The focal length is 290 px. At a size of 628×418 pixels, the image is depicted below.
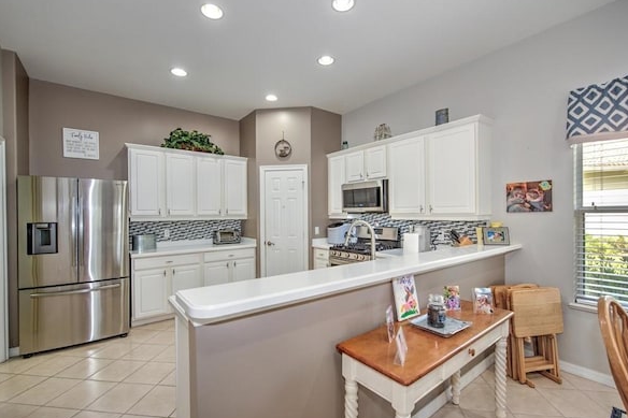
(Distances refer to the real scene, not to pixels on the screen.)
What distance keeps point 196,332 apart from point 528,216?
116 inches

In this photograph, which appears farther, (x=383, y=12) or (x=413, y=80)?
(x=413, y=80)

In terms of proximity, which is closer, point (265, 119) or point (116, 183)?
point (116, 183)

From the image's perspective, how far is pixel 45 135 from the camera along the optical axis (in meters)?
3.55

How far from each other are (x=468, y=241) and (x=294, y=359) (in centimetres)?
233

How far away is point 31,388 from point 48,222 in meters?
1.48

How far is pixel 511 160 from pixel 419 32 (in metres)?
1.50

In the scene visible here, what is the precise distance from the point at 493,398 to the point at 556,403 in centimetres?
42

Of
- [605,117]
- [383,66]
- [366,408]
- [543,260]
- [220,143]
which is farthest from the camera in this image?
[220,143]

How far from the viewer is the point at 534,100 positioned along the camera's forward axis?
2614mm

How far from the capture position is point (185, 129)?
4.56 meters

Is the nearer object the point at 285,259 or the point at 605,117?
the point at 605,117

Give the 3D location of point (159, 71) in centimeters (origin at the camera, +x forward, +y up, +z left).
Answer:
(334, 156, 174)

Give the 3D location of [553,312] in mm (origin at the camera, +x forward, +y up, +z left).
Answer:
(2294, -861, -1993)

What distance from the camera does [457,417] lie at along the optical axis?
1893mm

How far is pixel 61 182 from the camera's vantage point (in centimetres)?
300

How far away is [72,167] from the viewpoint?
3.72 meters

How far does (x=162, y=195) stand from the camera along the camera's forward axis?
3.96 metres

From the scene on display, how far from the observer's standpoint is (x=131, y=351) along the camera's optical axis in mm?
2947

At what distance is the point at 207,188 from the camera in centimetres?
435

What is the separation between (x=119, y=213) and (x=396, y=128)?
358cm

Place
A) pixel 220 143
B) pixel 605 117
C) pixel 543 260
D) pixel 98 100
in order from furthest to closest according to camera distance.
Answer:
pixel 220 143 > pixel 98 100 > pixel 543 260 > pixel 605 117

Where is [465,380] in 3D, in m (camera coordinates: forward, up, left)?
(2.23, -1.39, -1.22)
